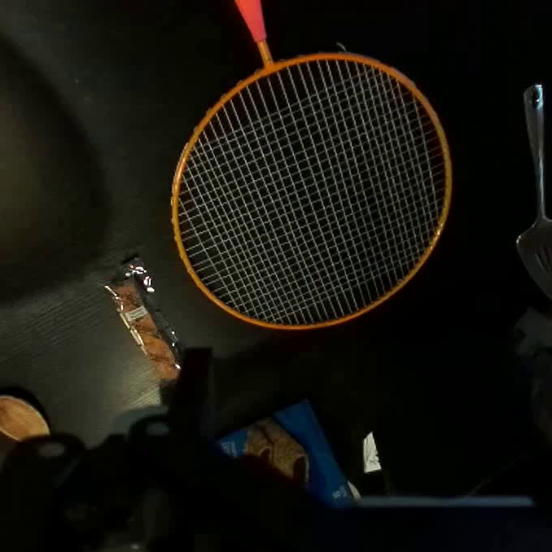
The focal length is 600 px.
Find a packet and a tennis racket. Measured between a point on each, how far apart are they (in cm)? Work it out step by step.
Packet: pixel (146, 328), depth ~ 64.2 cm
Tennis racket: pixel (312, 192), depth ~ 60.8 cm
Gap in the image plane ~ 22.4 cm
Depth gap = 64.2 - 60.8 = 3.4 cm
Distance = sqrt(gap in the image plane**2 + depth gap**2) = sqrt(22.4**2 + 3.4**2) = 22.7 cm
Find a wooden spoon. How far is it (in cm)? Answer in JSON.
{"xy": [18, 417], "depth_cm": 65.0}
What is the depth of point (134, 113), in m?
0.538
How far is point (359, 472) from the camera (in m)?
0.832
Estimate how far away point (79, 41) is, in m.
0.500
